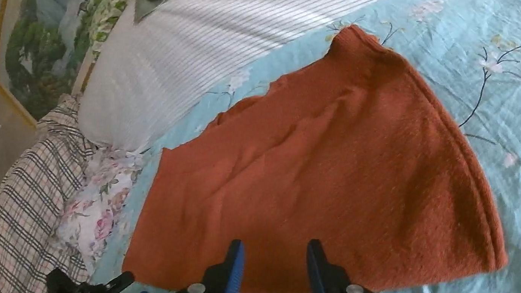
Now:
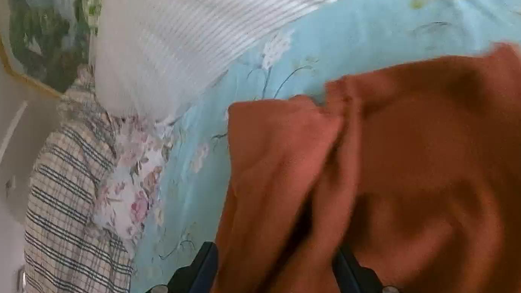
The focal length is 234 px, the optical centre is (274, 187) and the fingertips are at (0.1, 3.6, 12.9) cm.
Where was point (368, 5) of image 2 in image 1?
[301, 45]
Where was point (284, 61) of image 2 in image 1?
[243, 87]
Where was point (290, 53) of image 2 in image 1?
[248, 82]
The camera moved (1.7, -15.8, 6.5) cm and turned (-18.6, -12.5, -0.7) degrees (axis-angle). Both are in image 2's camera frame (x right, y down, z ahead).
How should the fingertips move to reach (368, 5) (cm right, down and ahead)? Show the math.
Match in image 1: (301, 45)
Lens distortion: too large to triangulate
Depth by eye ≈ 18.5 cm
Right of the camera ≈ 10.5 cm
Down from the camera ≈ -20.3 cm
From the fingertips = (right, down, depth) - fingertips = (10.5, -20.3, 18.5) - (0.1, 3.6, 12.9) = (10.4, -23.9, 5.6) cm
Between the fingers? no
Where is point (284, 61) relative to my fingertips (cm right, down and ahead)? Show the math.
Match in image 1: (243, 87)
Lens distortion: large, but it mostly cancels out here
Corrected for the turn = (243, 87) rotated by (18.6, 12.5, 0.7) degrees = (296, -21)
Disparity in y = -21 - 61 = -82 px
Pixels from centre = -21 - 187 = -208 px
Depth = (focal length · move down - pixels from centre · move ahead) / disparity = (234 · (-15.8) - (-208) · 6.5) / (-82) = (-3697.2 - (-1352)) / (-82) = -2345.2 / (-82) = 28.6 cm
Right of the camera ≈ 1.4 cm
Down from the camera ≈ -17.3 cm
From the fingertips = (right, down, depth) - fingertips = (1.4, -17.3, 28.6) - (0.1, 3.6, 12.9) = (1.3, -20.9, 15.7) cm
Between the fingers? no
